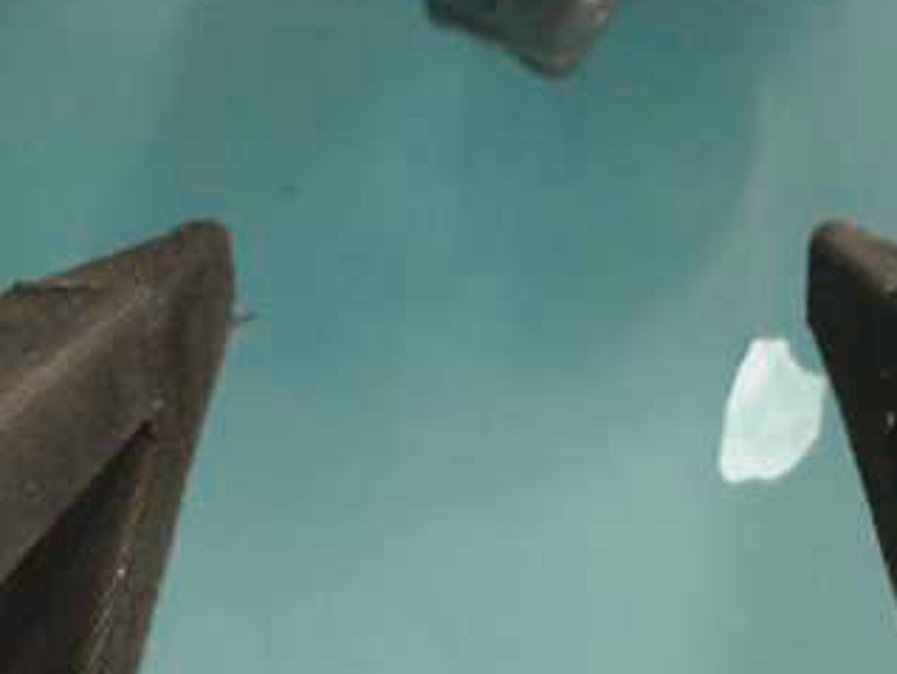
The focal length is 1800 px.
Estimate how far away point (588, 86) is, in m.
0.241
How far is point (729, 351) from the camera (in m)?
0.233
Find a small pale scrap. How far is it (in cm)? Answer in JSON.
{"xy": [771, 410], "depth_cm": 23.2}
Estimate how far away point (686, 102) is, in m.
0.241
